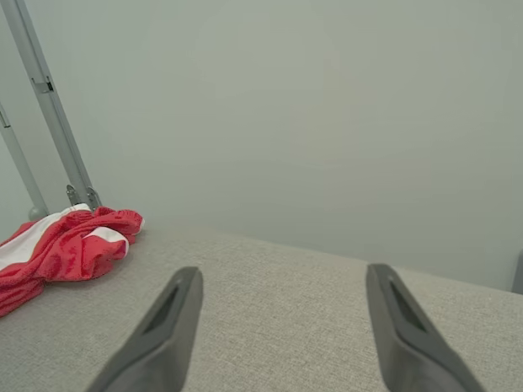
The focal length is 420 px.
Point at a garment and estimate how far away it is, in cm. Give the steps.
Position in the image: (65, 247)
Endpoints: (13, 235), (37, 294)
Span in pixels = sqrt((37 - 13)^2 + (294 - 235)^2) = 64 px
Real span ≈ 6.2 cm
Depth = focal length * real span / span in pixels = 420 * 6.2 / 64 = 40.7 cm
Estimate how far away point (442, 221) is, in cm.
60.6
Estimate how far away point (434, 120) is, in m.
0.547
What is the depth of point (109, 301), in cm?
36.5
